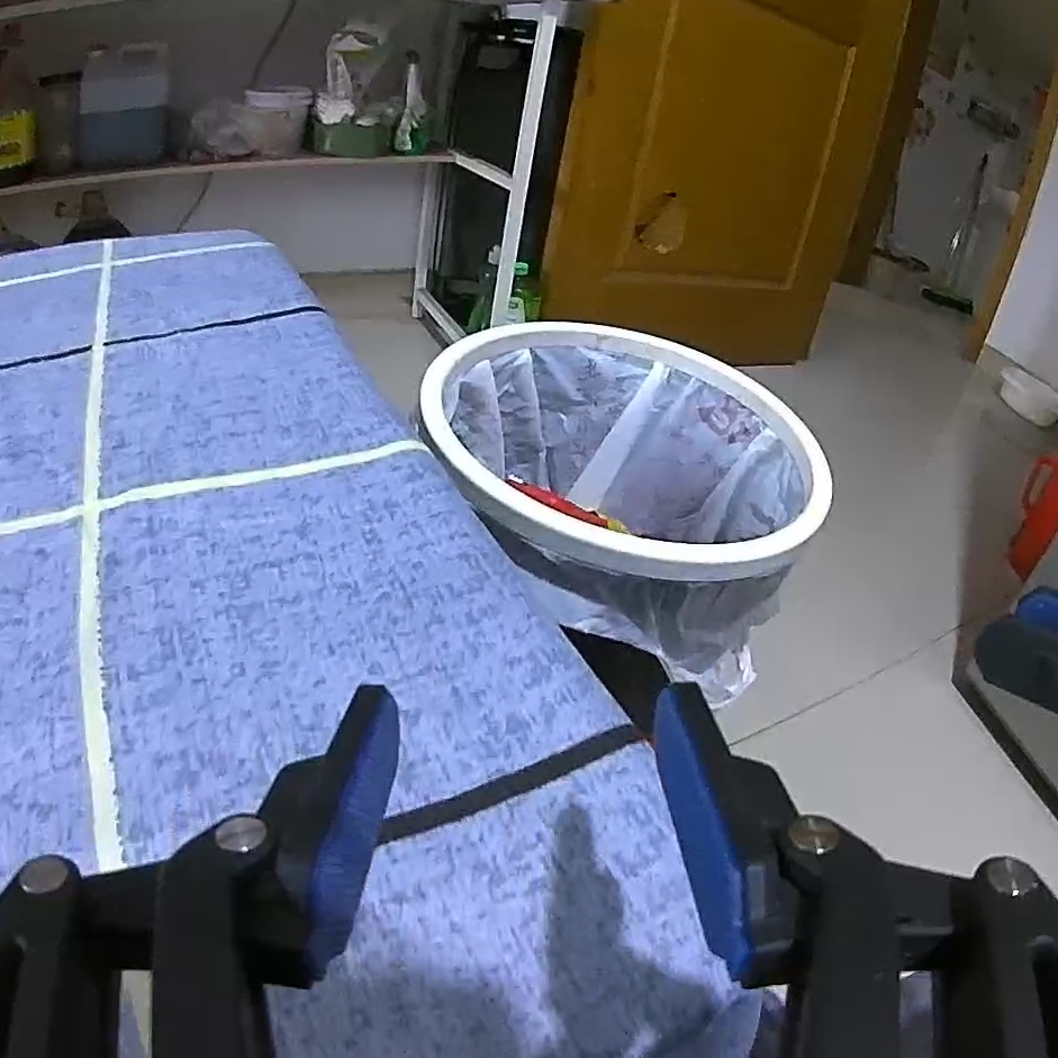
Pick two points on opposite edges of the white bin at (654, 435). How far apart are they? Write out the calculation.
Real size ≈ 21.8 cm
Edges: (423, 381), (789, 569)
Apparent size = √((789 - 423)² + (569 - 381)²) = 411 px
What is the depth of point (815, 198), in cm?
133.4
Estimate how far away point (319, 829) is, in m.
0.077
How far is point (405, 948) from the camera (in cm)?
13.0
